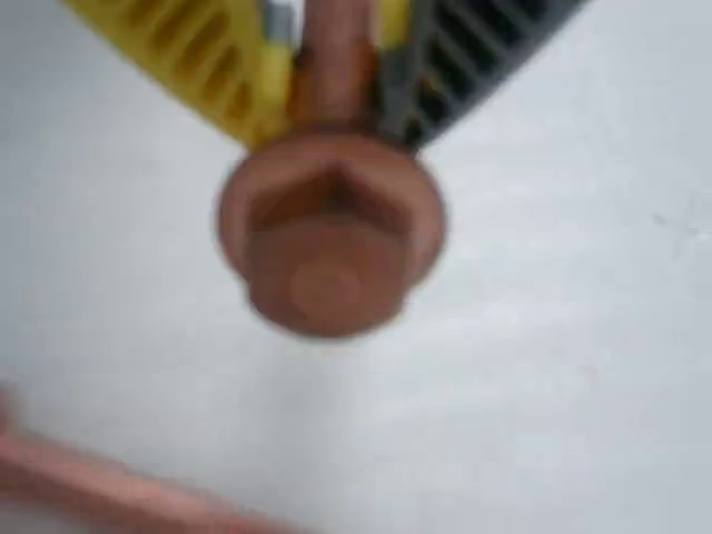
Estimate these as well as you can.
Could you estimate how far the spot at [698, 77] is from the camera (centimeters)?
16.0
Could you estimate how far the spot at [702, 85] is from the camera (centimeters)?
16.1
Could you estimate how far the spot at [141, 132] is from the camera (centimeters)?
16.8
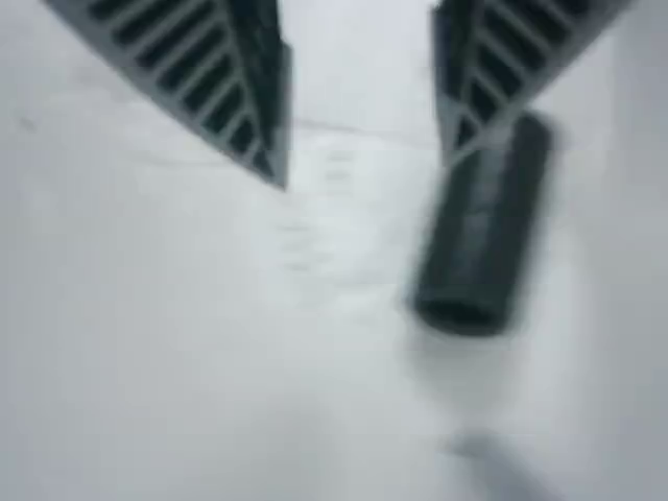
Could you estimate how far the spot at [231, 56] is from the camera (centimeters)?
7.5
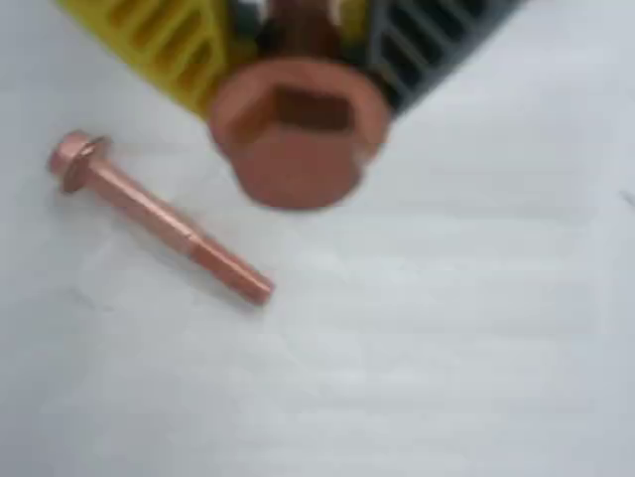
Could you estimate how far the spot at [541, 284] is from the camera (centimeters)?
25.7
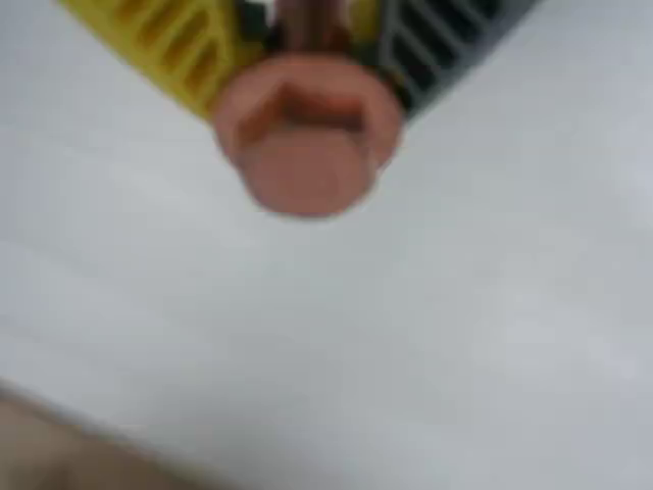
Could you estimate how far the spot at [533, 72] is from the camera (centimeters)?
37.9
